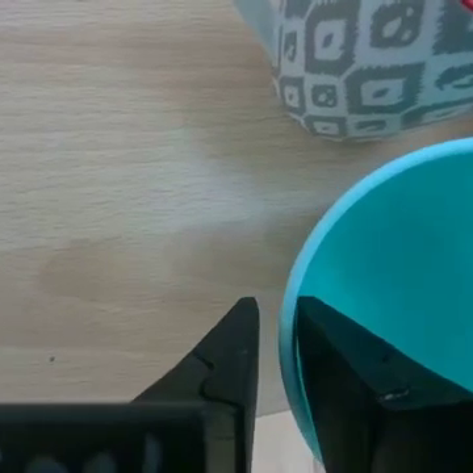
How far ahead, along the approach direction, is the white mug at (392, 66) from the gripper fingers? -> 0.016 meters
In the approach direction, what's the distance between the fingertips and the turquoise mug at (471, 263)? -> 0.021 meters
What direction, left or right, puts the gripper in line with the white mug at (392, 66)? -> right
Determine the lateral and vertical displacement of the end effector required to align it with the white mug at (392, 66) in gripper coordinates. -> right 0.027 meters, up 0.059 meters
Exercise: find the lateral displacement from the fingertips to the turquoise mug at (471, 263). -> right 0.060 meters
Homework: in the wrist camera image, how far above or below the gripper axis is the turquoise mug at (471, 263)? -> up 0.004 meters
